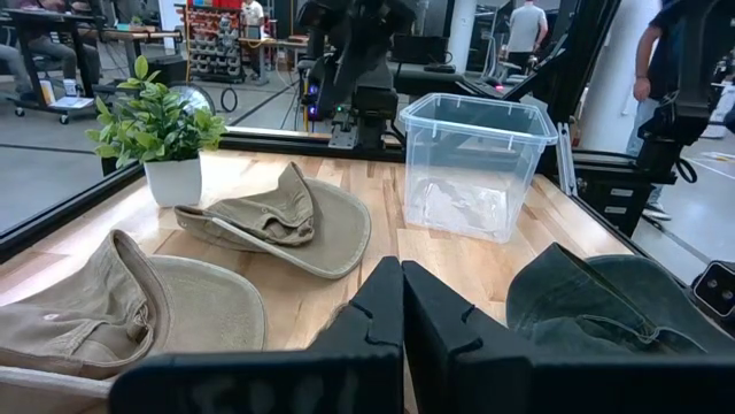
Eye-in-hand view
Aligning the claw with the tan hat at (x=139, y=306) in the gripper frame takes 186 mm left and 108 mm down.
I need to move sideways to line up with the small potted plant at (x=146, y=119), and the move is 276 mm left.
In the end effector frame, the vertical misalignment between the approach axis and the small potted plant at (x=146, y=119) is 8 mm up.
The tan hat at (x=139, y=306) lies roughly 257 mm from the fingertips.
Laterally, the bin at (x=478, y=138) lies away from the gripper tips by 109 mm right.
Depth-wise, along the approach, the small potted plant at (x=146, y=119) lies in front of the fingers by 348 mm.
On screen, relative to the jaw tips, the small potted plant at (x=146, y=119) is higher.
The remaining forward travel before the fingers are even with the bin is 322 mm.
